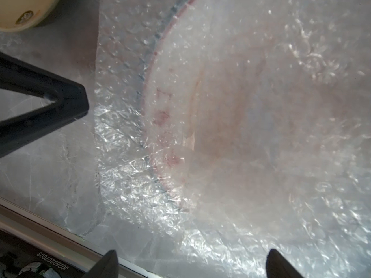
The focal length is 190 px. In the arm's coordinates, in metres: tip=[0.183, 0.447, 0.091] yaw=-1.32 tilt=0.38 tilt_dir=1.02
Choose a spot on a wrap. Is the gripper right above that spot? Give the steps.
Wrap: pixel (279, 118)
Where the gripper would land: (218, 197)
Error right in the picture ≈ 0.045 m
Error up in the picture ≈ 0.065 m
Picture right, in the arm's axes = (cos(yaw), sin(yaw)) = (cos(-1.32), sin(-1.32)) = (0.248, -0.969)
Picture up, in the arm's axes = (-sin(yaw), cos(yaw)) = (0.969, 0.248)
Move = error right * picture right + error up * picture up = 0.045 * (0.248, -0.969) + 0.065 * (0.969, 0.248) = (0.074, -0.027) m
New position = tip + move = (0.183, 0.447) + (0.074, -0.027) = (0.257, 0.420) m
Distance to move = sqrt(0.074^2 + (-0.027)^2) = 0.079 m
Lined up (within 0.02 m)? 0.079 >= 0.02, so no
